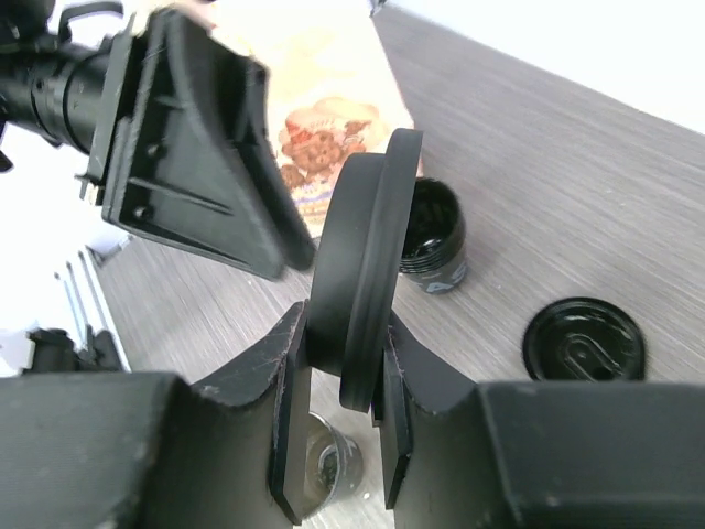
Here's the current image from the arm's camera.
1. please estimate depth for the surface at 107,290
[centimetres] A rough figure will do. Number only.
72
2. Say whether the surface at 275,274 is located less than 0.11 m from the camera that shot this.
Nope
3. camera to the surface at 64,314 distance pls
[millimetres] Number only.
733
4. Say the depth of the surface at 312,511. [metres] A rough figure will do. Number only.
0.35
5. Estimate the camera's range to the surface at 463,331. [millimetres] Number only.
459
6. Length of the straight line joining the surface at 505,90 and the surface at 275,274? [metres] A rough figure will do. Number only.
0.51
